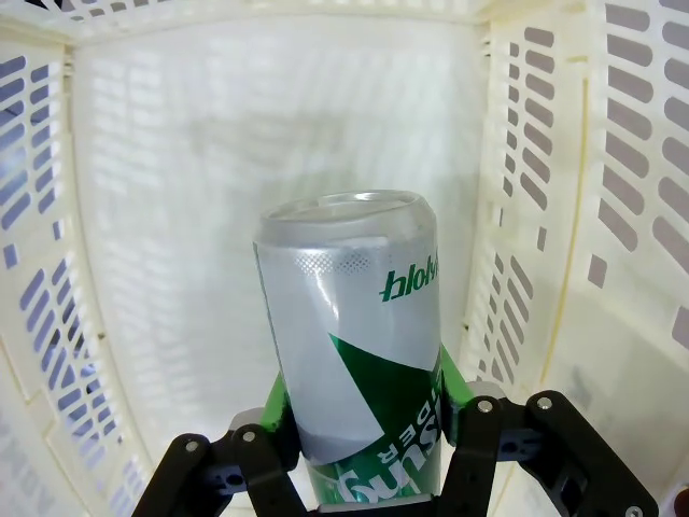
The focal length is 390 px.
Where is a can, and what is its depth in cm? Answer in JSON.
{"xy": [348, 261], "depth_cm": 8.8}
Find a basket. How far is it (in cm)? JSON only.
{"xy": [162, 121], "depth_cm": 18.3}
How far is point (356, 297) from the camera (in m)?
0.090
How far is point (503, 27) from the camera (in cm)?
15.5
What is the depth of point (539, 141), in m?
0.143
